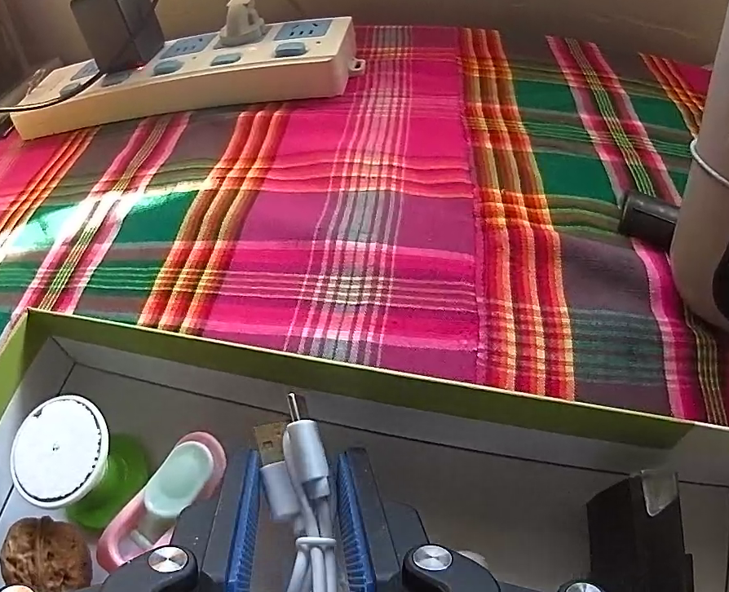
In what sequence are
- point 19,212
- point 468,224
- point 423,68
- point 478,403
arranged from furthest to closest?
point 423,68
point 19,212
point 468,224
point 478,403

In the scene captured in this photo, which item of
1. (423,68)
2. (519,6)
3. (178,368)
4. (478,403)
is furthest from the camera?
(519,6)

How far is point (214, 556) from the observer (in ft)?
0.241

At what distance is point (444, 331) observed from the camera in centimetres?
16.8

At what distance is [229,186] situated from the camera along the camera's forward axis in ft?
0.746

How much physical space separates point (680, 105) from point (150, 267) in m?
0.326

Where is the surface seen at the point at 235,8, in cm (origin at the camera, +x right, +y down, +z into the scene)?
(-7.6, -18.7, 27.8)

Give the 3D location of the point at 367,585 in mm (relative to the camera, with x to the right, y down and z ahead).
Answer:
(2, 45, 70)

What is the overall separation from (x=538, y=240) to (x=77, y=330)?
0.172 m

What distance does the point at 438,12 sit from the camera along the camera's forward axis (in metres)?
0.369

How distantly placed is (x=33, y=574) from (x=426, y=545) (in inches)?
4.13

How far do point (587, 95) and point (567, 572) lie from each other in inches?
10.24

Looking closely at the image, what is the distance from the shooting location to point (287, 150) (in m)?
0.244

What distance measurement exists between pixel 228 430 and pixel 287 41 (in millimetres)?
237

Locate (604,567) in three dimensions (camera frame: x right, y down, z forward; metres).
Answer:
(0.063, 0.065, 0.103)

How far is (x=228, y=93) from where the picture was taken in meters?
0.277

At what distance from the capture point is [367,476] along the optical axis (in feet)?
0.339

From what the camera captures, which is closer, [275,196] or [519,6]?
[275,196]

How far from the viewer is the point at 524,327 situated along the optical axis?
0.546 ft

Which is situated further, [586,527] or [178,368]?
[178,368]

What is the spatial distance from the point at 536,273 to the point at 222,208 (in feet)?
0.445

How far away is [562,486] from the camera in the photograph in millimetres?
128
